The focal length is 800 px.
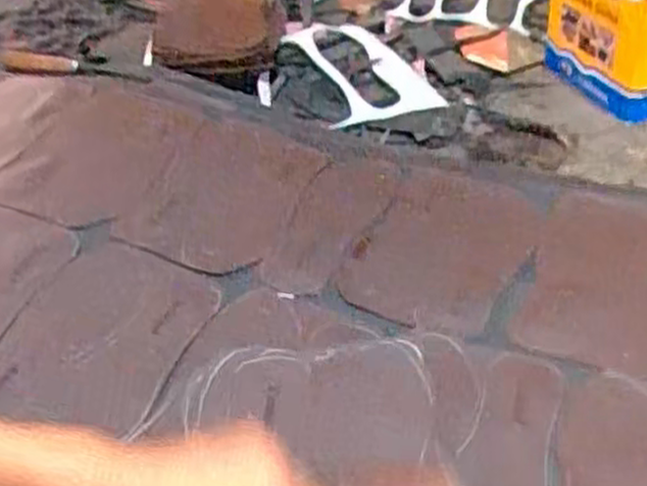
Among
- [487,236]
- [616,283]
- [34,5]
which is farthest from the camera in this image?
[34,5]

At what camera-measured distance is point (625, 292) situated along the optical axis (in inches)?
31.38

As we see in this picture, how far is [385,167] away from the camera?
103.4cm

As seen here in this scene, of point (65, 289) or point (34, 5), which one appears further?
point (34, 5)

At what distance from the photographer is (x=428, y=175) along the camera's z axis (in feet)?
3.383

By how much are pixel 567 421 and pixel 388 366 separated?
0.166 metres

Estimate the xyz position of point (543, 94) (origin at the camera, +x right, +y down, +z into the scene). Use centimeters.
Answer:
(33.6, -22.4, 121.8)

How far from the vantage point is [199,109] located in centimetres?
115.4

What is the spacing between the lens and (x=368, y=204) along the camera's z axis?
37.91 inches

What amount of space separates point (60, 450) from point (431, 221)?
24.60 inches

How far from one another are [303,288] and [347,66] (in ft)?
2.135

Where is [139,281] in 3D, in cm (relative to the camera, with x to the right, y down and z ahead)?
(-18.8, 4.1, 84.5)

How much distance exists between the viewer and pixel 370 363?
65.7 cm

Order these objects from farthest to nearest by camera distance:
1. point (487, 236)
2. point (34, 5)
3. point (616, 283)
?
point (34, 5) > point (487, 236) > point (616, 283)

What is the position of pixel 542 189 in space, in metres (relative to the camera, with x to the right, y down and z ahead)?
(0.282, -0.068, 1.018)

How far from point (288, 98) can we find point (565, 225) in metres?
0.552

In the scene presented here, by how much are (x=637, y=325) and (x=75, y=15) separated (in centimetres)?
120.7

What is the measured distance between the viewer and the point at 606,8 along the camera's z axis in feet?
3.645

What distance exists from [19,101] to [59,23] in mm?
437

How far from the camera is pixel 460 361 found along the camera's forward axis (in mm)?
737

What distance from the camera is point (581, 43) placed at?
3.913 ft

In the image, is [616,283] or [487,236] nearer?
[616,283]
